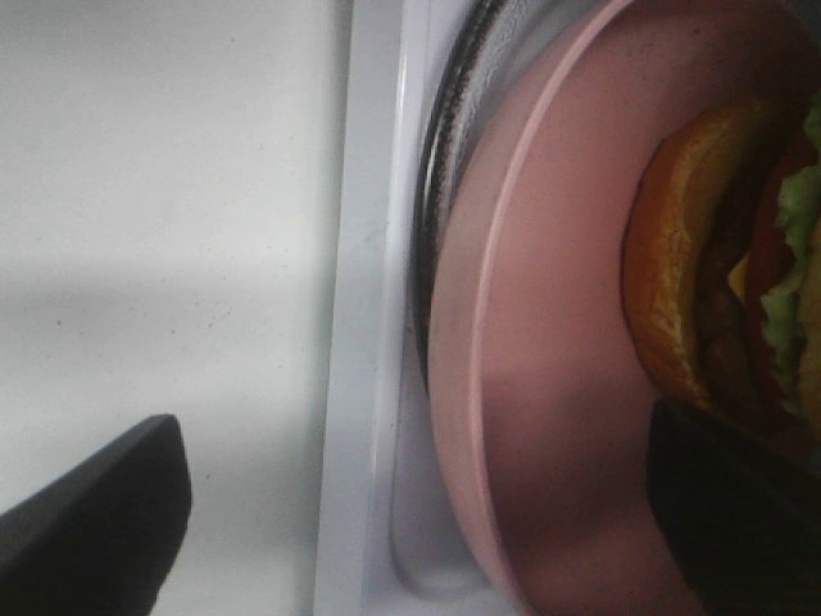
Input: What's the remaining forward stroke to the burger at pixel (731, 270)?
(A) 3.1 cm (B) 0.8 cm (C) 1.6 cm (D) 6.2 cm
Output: D
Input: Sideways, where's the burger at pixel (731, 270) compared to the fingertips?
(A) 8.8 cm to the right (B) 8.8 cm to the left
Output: A
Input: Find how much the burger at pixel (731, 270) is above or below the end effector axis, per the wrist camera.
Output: 1.3 cm up
